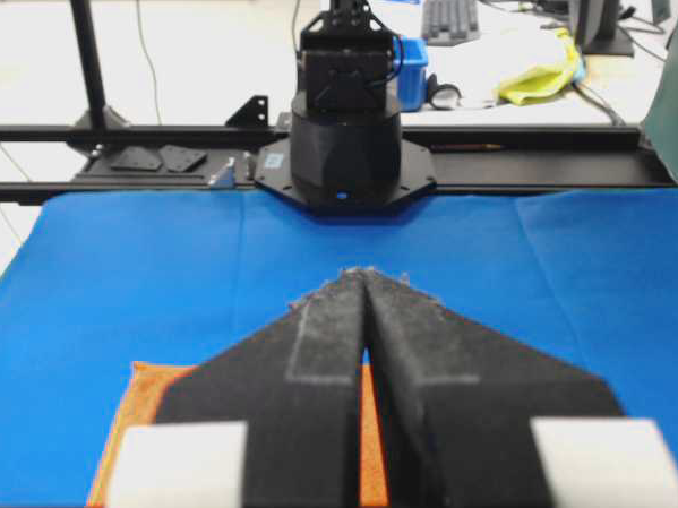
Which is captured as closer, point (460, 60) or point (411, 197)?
point (411, 197)

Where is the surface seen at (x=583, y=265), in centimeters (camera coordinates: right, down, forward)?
(23.2, 1.1, 69.9)

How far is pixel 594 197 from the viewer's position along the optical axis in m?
0.810

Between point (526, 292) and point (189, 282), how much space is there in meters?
0.308

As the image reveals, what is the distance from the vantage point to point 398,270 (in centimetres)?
69.1

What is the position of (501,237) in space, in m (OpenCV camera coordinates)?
(0.164, -0.017, 0.742)

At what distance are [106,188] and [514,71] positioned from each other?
65.9 cm

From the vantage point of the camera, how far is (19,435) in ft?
1.692

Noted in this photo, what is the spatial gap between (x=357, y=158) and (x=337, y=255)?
10.1 cm

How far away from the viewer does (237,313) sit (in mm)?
639

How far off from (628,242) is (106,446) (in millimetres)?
523

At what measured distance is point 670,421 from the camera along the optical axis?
52.6 centimetres

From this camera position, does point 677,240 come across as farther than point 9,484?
Yes

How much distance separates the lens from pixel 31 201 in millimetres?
829

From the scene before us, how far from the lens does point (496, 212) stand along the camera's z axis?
0.786 m

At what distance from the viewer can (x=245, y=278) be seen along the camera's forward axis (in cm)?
68.3

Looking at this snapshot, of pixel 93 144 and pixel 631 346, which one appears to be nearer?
pixel 631 346
